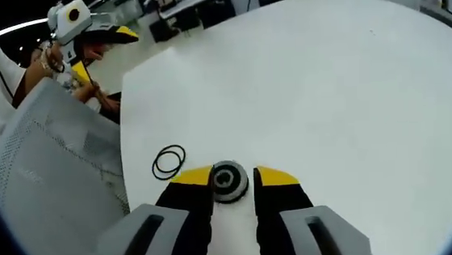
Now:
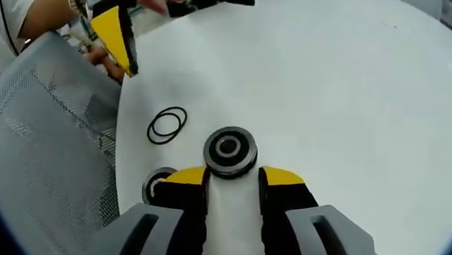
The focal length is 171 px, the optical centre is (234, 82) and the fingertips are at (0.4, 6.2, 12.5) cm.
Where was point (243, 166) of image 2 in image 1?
[238, 193]
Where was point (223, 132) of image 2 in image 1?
[218, 166]
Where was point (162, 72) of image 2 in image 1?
[155, 105]
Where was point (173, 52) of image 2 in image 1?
[163, 86]
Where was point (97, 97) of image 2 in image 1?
[97, 137]
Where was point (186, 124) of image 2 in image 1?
[186, 160]
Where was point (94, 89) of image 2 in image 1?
[94, 130]
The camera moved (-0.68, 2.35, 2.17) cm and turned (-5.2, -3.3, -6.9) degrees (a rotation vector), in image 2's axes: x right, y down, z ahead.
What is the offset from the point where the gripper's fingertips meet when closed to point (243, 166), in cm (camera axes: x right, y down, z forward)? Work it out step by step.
Same point in image 1: (238, 193)
Lens distortion: too large to triangulate
Depth ~ 11.1 cm
Right of the camera ~ 0.6 cm
Down from the camera ~ 6.0 cm
Offset = (right, down, depth) - fingertips = (0.6, 6.0, 11.1) - (0.4, 6.2, 12.5) = (0.2, -0.2, -1.4) cm
Between the fingers? yes
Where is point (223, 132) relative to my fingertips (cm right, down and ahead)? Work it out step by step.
Same point in image 1: (218, 166)
Lens distortion: too large to triangulate
Depth ~ 13.5 cm
Right of the camera ~ -0.9 cm
Down from the camera ~ 4.1 cm
Offset = (right, down, depth) - fingertips = (-0.9, 4.1, 13.5) - (0.4, 6.2, 12.5) = (-1.3, -2.1, 1.0) cm
Between the fingers? no
